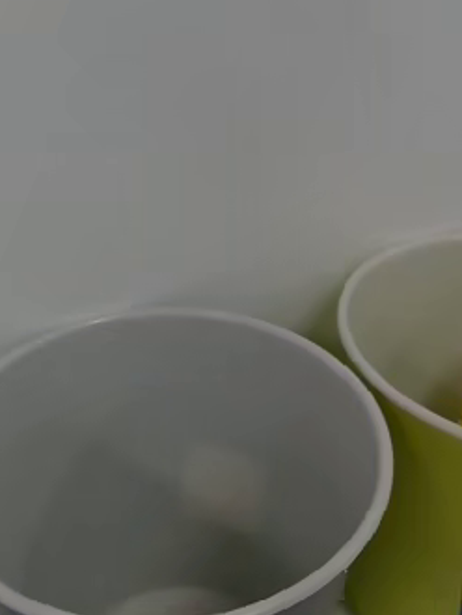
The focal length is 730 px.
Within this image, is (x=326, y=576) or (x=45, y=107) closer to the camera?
(x=326, y=576)

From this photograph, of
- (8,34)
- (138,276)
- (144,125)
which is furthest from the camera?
(138,276)

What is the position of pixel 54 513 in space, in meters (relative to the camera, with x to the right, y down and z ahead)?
(-0.106, 0.124, 0.427)

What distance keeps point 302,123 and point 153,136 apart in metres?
0.082

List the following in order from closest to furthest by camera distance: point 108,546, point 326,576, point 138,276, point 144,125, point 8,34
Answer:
point 326,576
point 8,34
point 144,125
point 138,276
point 108,546

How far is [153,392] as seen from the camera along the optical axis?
16.76 inches

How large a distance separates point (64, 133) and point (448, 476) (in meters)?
0.244

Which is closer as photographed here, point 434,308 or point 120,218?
point 120,218

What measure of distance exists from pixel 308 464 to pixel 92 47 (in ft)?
0.780

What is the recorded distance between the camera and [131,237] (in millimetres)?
389

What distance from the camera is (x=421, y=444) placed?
1.152 ft

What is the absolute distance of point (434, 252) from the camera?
479 mm

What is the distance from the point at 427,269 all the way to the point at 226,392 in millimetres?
160

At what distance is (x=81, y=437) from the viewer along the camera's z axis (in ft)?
1.384

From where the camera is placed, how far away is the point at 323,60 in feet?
1.267

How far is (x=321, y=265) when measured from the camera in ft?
1.489

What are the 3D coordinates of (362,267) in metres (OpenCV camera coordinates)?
(0.079, -0.023, 0.452)

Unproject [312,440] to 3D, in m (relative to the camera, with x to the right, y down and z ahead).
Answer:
(0.044, 0.073, 0.394)

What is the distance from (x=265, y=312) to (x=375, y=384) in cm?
11.1

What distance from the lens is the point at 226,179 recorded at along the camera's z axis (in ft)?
1.301

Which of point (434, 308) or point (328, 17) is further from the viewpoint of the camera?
point (434, 308)

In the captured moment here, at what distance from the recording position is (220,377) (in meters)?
0.418

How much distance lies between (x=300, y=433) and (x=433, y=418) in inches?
3.29
